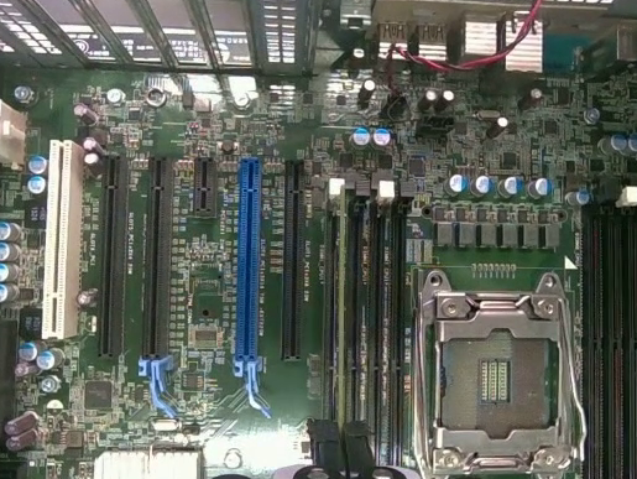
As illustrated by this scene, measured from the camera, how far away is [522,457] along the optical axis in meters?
0.22

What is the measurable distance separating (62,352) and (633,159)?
0.29 metres

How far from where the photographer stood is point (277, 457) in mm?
221

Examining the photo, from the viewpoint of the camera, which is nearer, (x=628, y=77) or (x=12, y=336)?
(x=12, y=336)

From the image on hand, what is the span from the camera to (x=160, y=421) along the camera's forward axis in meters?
0.22

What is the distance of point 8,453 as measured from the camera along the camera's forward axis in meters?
0.21

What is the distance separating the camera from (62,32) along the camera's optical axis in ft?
0.65

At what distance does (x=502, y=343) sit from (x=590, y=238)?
2.64 inches

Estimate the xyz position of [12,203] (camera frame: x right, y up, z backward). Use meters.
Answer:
(-0.140, 0.016, -0.221)

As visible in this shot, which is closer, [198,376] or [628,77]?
[198,376]

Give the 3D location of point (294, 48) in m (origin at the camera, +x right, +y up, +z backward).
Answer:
(-0.010, 0.081, -0.210)

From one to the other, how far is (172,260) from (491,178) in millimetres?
157

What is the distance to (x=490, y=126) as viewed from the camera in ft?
0.78

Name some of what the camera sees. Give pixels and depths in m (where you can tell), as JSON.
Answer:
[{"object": "empty processor socket", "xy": [491, 380], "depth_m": 0.227}, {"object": "ram", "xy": [342, 305]}]

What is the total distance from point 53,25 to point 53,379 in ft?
0.49

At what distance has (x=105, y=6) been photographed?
0.18 meters

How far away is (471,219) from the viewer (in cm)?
23.5
